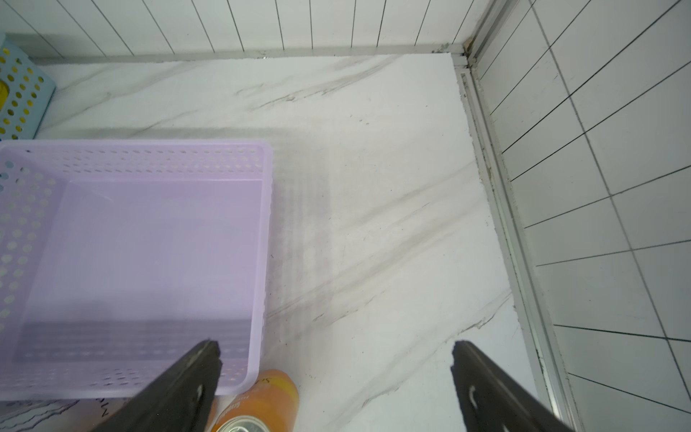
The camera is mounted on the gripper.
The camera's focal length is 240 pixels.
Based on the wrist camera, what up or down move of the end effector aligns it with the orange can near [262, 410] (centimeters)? 13.5 cm down
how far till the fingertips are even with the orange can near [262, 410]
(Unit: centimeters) Approximately 4.9 cm
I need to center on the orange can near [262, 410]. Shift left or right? Left
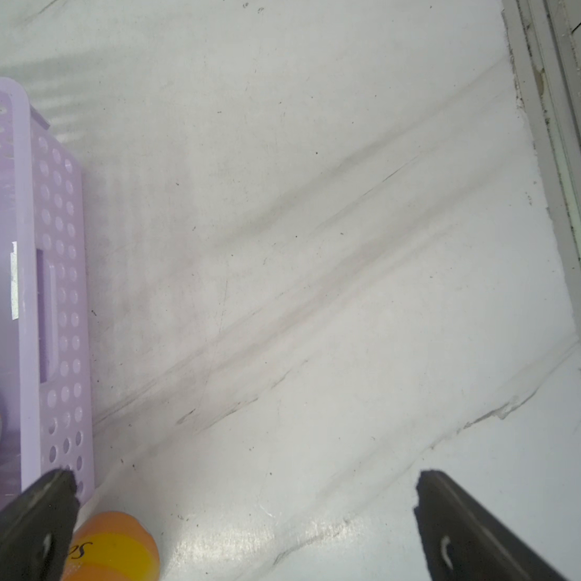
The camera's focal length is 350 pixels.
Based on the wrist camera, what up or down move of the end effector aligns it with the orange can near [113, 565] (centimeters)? 13.3 cm down
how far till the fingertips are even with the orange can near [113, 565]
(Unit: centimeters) Approximately 5.1 cm
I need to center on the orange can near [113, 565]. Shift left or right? Left
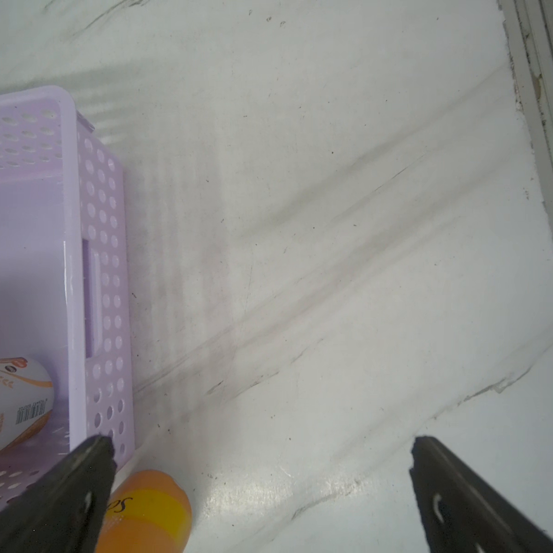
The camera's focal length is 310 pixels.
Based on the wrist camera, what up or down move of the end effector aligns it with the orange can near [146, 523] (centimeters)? 12.9 cm down
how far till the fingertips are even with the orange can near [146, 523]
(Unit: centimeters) Approximately 4.6 cm
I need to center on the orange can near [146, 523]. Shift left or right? Left
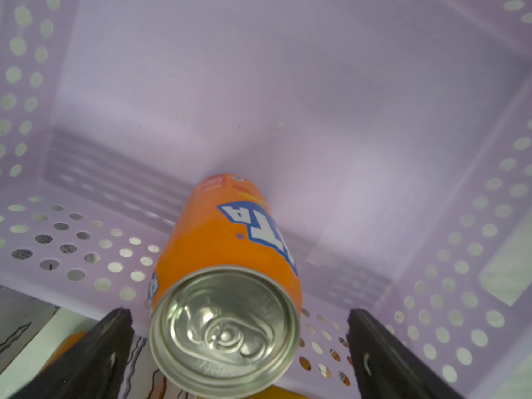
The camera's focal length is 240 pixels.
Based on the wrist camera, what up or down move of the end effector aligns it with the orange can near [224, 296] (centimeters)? 1.9 cm up
